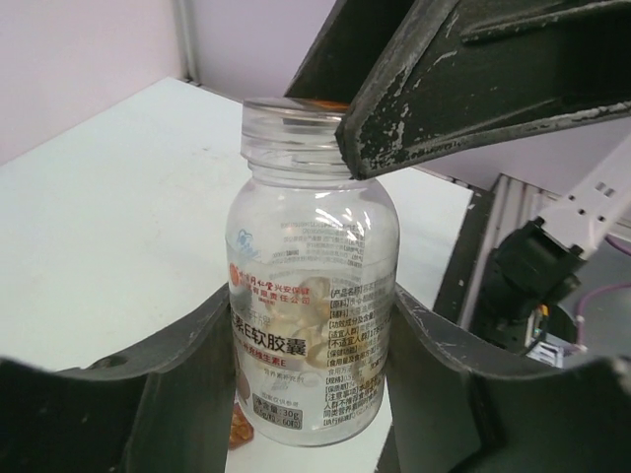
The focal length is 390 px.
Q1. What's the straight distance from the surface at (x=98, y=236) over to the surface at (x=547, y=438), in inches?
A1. About 23.9 inches

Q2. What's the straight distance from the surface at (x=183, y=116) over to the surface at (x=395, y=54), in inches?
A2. About 30.4 inches

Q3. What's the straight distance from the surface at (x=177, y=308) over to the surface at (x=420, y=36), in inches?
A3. About 18.5 inches

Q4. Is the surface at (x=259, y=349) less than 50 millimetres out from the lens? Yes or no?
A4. No

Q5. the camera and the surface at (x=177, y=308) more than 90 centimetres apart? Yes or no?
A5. No

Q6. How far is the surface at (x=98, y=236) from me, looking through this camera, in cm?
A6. About 54.6 centimetres

